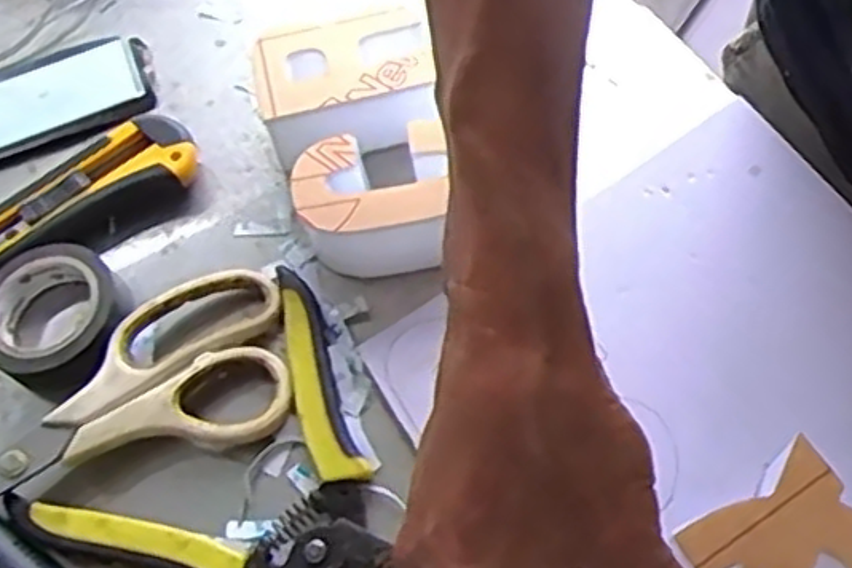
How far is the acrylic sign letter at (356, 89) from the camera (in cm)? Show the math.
Edges: (257, 107), (433, 65)
Physical span ~ 8.7 cm
Span in the image = sqrt((433 - 257)**2 + (107 - 65)**2) = 181 px
Focal length ~ 930 px
Depth = focal length * physical span / span in the image = 930 * 8.7 / 181 = 44.7 cm
